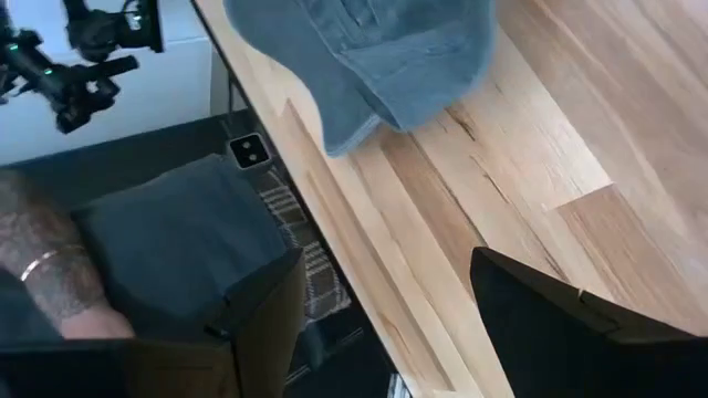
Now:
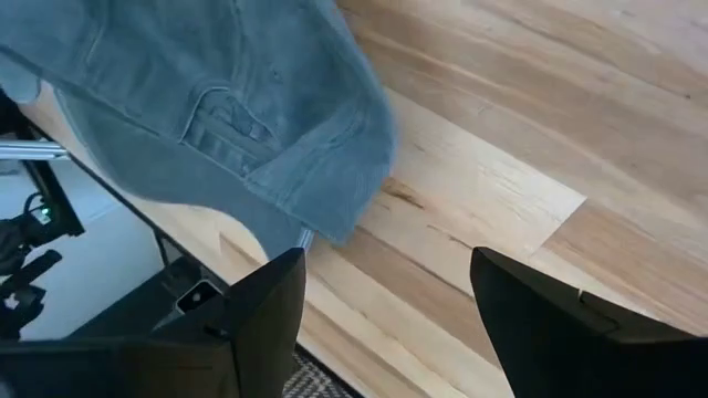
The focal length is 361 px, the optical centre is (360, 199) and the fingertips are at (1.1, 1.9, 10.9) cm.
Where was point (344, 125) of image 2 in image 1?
[446, 40]
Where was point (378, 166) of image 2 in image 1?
[460, 85]
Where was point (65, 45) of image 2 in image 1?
out of view
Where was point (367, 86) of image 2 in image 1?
[481, 15]
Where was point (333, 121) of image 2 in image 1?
[438, 32]
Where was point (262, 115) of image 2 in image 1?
[375, 3]
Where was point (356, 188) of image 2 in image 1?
[433, 95]
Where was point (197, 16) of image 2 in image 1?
out of view
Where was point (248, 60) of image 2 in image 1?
out of view
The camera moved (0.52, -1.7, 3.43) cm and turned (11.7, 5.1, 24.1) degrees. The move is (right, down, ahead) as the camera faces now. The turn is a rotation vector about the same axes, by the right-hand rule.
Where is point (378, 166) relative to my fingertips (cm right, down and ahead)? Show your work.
Same point in image 1: (460, 85)
Lens distortion: small
With the camera's turn undone = (460, 85) rotated by (-11.7, -5.1, -24.1) degrees = (386, 139)
Shift in y = 139 - 166 = -27 px
Pixels from centre = 139 - 199 = -60 px
Depth = (focal length * move down - pixels from centre * move ahead) / shift = (361 * (-1.7) - (-60) * 3.43) / (-27) = (-613.7 - (-205.8)) / (-27) = -407.9 / (-27) = 15.1 cm
Right of the camera = (x - centre x) * depth / focal length = (378 - 360) * 15.1 / 361 = 0.8 cm
Down from the camera = (y - centre y) * depth / focal length = (166 - 199) * 15.1 / 361 = -1.4 cm
Offset = (right, down, depth) - fingertips = (0.8, -1.4, 15.1) - (1.1, 1.9, 10.9) = (-0.3, -3.3, 4.2) cm
Between the fingers? no
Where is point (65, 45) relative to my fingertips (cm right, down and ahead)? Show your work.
Same point in image 1: out of view, so can't triangulate
Estimated depth: about 17.8 cm
Right of the camera: about -14.7 cm
Down from the camera: about -7.7 cm
Offset = (right, down, depth) - fingertips = (-14.7, -7.7, 17.8) - (1.1, 1.9, 10.9) = (-15.8, -9.6, 6.9) cm
Between the fingers? no
